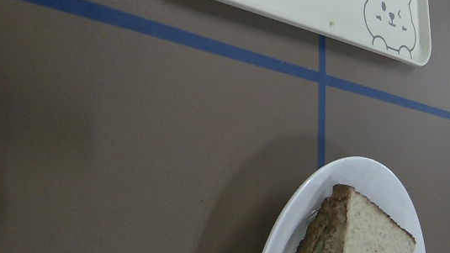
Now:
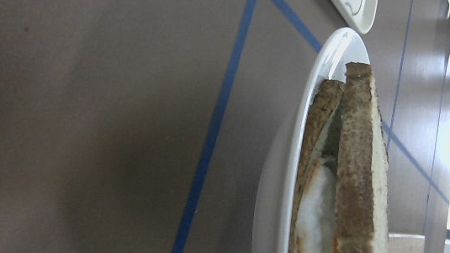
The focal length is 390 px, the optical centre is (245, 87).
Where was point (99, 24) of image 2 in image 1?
[235, 175]
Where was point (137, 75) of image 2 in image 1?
[262, 193]
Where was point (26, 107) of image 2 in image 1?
[213, 241]
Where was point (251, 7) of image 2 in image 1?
[322, 103]
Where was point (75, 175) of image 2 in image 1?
out of view
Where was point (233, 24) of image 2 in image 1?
[313, 123]
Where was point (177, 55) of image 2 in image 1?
[283, 167]
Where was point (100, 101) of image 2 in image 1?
[247, 219]
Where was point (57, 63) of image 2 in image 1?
[220, 209]
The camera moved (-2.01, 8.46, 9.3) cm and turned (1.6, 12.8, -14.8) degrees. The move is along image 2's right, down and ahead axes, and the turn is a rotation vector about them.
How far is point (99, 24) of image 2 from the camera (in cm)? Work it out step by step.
Same point in image 1: (235, 175)
Lens distortion: small
Corrected for the turn = (235, 175) rotated by (-1.6, -12.8, 14.8) degrees = (121, 173)
Disparity in y = 173 - 24 = 149 px
Pixels from centre = 173 - 87 = 86 px
Depth = (focal length · move down - pixels from centre · move ahead) / disparity = (390 · 8.46 - 86 · 9.3) / 149 = (3299.4 - 799.8) / 149 = 2499.6 / 149 = 16.8 cm
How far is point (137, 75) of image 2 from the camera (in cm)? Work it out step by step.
Same point in image 1: (262, 193)
Lens distortion: small
Corrected for the turn = (262, 193) rotated by (-1.6, -12.8, 14.8) degrees = (145, 197)
Disparity in y = 197 - 75 = 122 px
Pixels from centre = 197 - 87 = 110 px
Depth = (focal length · move down - pixels from centre · move ahead) / disparity = (390 · 8.46 - 110 · 9.3) / 122 = (3299.4 - 1023) / 122 = 2276.4 / 122 = 18.7 cm
